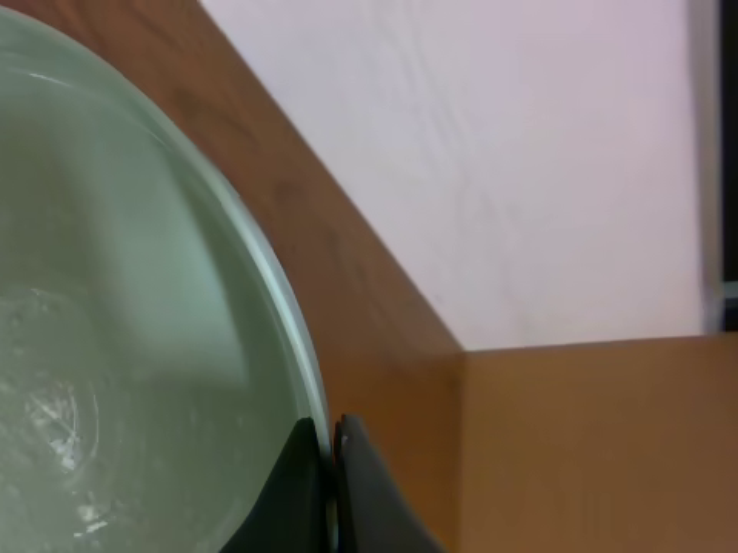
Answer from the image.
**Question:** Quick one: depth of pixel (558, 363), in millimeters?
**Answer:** approx. 849 mm

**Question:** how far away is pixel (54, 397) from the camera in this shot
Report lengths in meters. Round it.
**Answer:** approx. 0.10 m

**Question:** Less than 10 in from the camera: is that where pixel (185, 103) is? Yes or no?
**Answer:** no

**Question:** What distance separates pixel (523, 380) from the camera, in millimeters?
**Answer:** approx. 857 mm

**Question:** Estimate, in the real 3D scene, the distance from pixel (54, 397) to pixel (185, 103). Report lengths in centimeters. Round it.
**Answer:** approx. 35 cm

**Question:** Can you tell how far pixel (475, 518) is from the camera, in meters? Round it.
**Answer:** approx. 0.77 m

